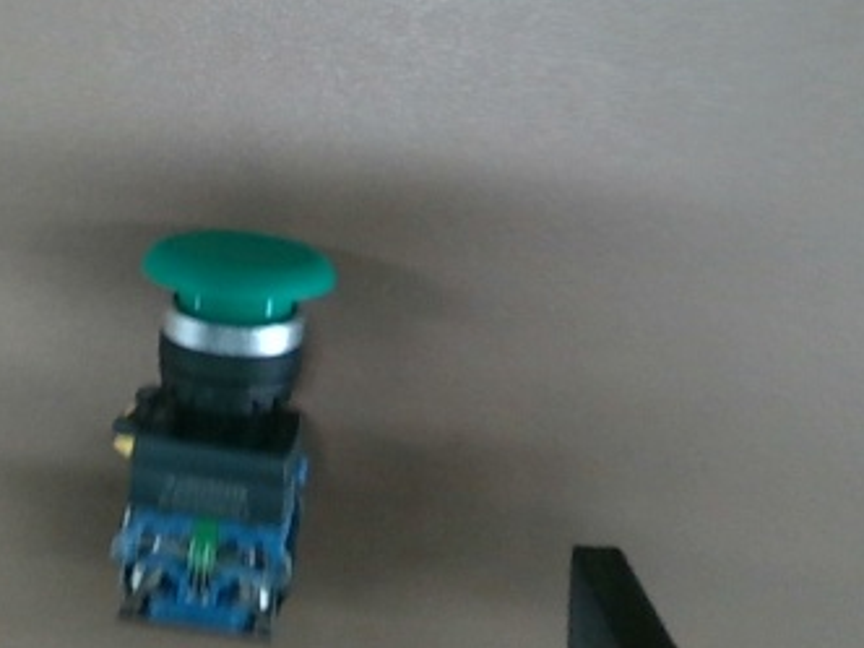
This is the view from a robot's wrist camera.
**Question:** How much does the wrist need to advance for the fingertips to be even with the small green-capped push button?
**Answer:** Estimated 3.9 centimetres.

**Question:** Calculate the gripper-frame translation, excluding approach, that aligns the gripper with the small green-capped push button.
**Answer:** The move is 1.2 centimetres left and 4.1 centimetres up.

